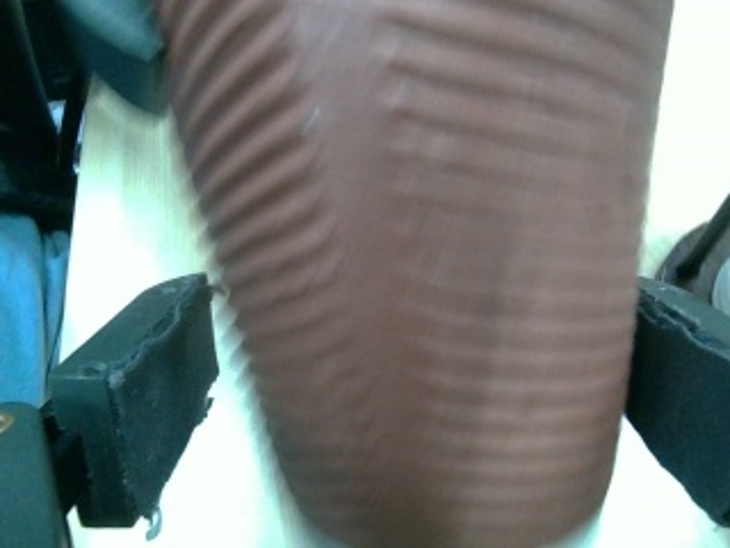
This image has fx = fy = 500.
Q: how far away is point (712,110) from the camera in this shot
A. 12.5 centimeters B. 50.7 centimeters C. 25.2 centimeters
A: C
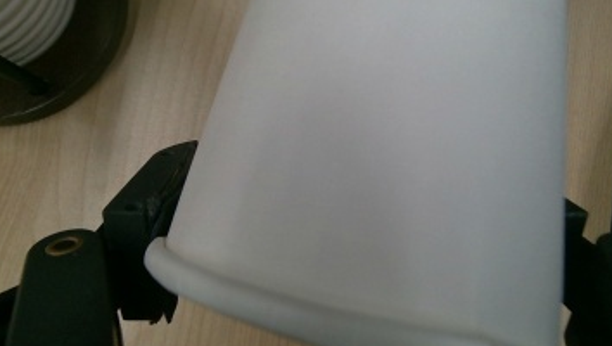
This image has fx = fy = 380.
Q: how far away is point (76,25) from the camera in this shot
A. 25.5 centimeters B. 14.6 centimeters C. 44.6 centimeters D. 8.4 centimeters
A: B
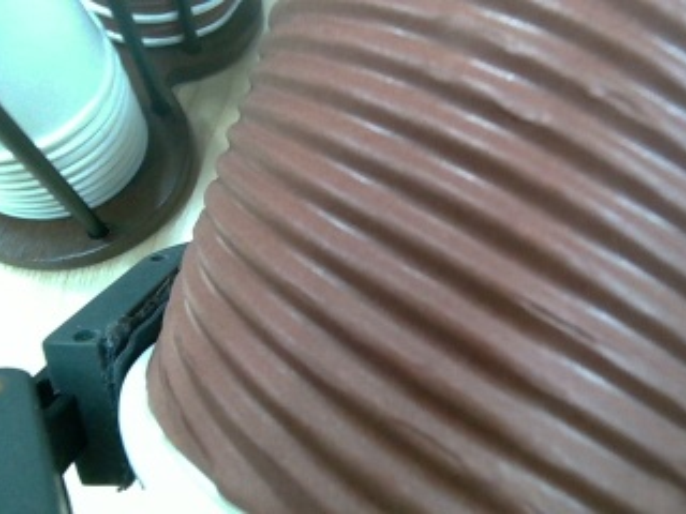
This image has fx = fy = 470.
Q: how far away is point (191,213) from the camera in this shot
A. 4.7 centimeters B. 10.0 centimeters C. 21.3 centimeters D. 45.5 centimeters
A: C
